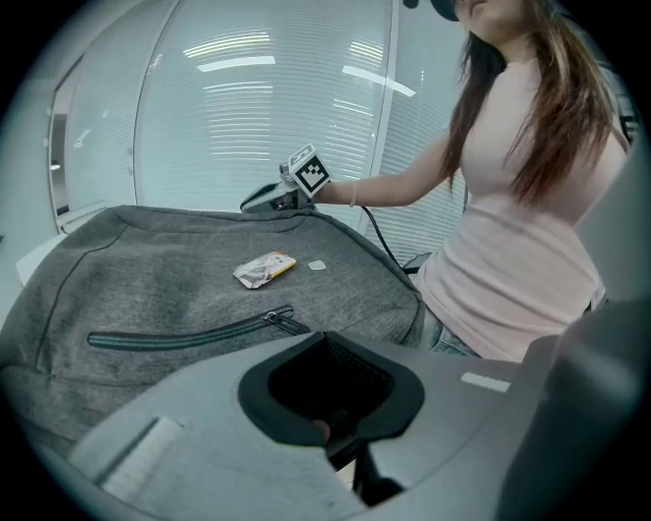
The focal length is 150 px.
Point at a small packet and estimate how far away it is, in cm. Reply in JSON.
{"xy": [264, 269], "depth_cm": 16.4}
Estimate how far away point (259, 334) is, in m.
0.103
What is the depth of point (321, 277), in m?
0.181
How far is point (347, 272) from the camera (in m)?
0.193
